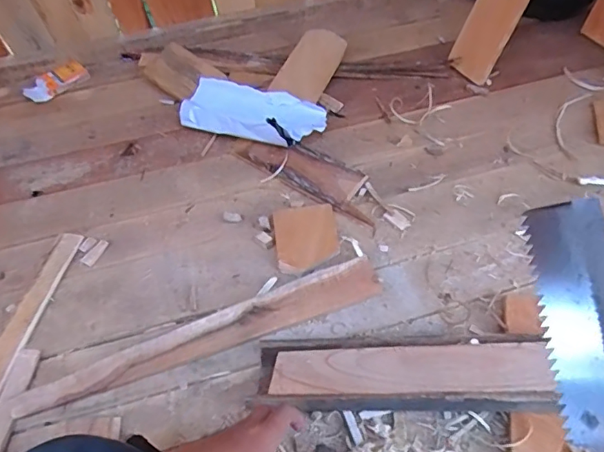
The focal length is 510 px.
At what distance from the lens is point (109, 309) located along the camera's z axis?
74.3 cm

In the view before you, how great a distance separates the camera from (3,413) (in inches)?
25.75

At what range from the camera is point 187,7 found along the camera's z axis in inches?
42.38

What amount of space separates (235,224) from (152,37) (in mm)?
503

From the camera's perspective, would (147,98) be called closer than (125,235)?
No

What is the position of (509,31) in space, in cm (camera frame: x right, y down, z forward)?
(37.2, -34.9, 91.6)

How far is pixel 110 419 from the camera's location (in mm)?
650

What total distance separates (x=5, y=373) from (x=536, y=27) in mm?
1169

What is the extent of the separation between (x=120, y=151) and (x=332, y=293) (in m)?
0.486

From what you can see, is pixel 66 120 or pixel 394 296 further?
pixel 66 120

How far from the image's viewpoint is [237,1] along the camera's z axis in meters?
1.096

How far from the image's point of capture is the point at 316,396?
584 mm

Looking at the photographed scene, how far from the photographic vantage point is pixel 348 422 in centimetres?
61.3

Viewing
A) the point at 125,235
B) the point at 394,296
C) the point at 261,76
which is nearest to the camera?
the point at 394,296

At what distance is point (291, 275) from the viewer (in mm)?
738

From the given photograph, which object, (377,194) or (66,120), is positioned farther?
(66,120)

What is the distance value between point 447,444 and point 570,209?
1.438 feet

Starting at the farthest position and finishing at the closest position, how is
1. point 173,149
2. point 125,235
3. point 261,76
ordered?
point 261,76, point 173,149, point 125,235

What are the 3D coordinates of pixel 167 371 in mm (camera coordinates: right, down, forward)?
(-177, 192, 673)

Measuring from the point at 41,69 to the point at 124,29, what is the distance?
0.188m

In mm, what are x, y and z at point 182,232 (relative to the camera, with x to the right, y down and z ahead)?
(-192, 11, 819)

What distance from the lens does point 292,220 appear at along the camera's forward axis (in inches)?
31.68

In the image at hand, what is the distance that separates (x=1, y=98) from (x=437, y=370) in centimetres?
97.1
